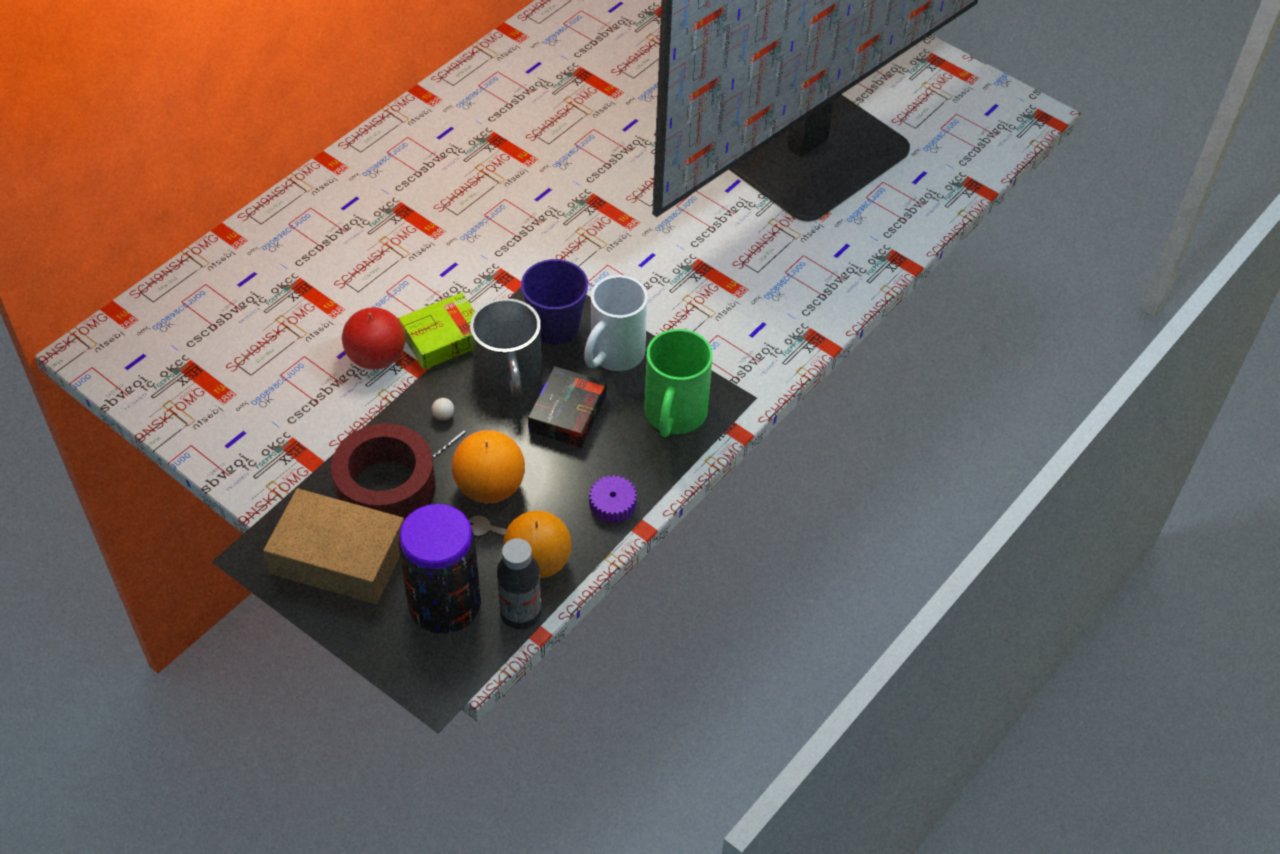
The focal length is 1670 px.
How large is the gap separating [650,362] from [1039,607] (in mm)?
624

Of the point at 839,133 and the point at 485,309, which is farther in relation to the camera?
the point at 839,133

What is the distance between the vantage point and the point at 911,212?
2.212 metres

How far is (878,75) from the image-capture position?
7.795 feet

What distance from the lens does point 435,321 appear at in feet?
6.680

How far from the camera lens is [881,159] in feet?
7.405

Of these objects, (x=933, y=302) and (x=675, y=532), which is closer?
(x=675, y=532)

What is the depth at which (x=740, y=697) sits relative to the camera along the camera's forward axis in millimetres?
2634

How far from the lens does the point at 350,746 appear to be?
2.566 meters

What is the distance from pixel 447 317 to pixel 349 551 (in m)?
0.363

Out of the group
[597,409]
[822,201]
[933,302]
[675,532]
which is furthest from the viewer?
[933,302]

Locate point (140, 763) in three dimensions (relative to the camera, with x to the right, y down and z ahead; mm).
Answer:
(-759, 511, 2541)

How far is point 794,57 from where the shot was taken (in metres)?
2.063

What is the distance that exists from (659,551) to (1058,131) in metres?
0.955

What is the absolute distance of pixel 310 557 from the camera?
1.804 meters

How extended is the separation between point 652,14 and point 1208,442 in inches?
50.55

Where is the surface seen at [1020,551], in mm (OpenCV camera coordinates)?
(407, 133, 1788)
